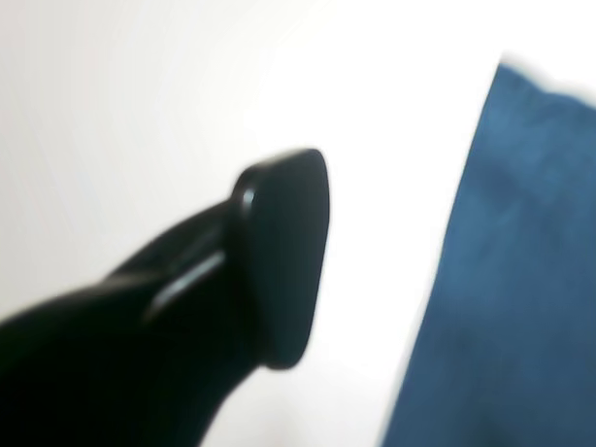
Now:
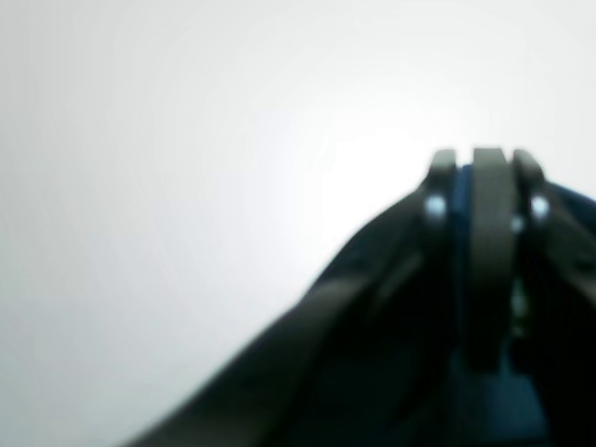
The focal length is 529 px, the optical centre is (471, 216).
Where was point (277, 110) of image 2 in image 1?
[441, 126]
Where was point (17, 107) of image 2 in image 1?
[245, 116]
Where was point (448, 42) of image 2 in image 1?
[572, 76]
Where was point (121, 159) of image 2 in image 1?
[327, 160]
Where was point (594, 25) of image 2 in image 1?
out of view
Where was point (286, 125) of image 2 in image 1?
[449, 139]
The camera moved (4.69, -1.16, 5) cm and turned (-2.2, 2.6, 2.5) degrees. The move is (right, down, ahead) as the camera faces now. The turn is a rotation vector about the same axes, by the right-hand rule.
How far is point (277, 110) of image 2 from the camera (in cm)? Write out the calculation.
Match in image 1: (441, 126)
Lens distortion: small
Corrected for the turn = (441, 126) rotated by (2.2, -2.6, -2.5) degrees = (412, 107)
Disparity in x = 412 − 277 = 135 px
Pixels from centre = 412 − 471 = -59 px
Depth = (focal length × move right − pixels from centre × move ahead) ÷ disparity = (529 × 4.69 − (-59) × 5) ÷ 135 = (2481.01 − (-295)) ÷ 135 = 2776.01 ÷ 135 = 20.6 cm
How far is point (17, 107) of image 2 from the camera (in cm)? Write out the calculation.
Match in image 1: (245, 116)
Lens distortion: too large to triangulate
Depth ≈ 19.2 cm
